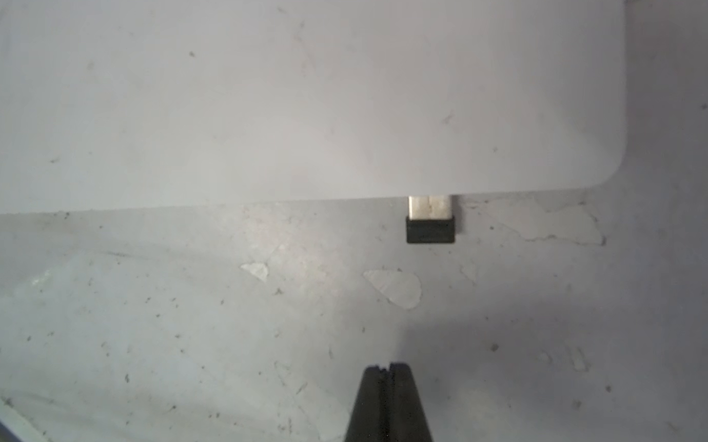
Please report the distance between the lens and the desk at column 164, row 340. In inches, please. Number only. 5.0
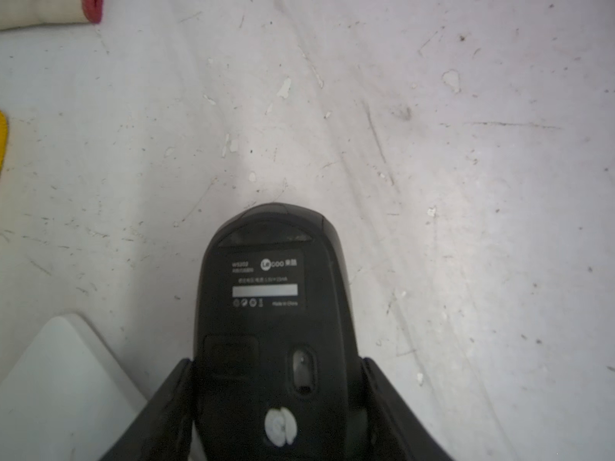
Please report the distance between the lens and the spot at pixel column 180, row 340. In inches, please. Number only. 4.8
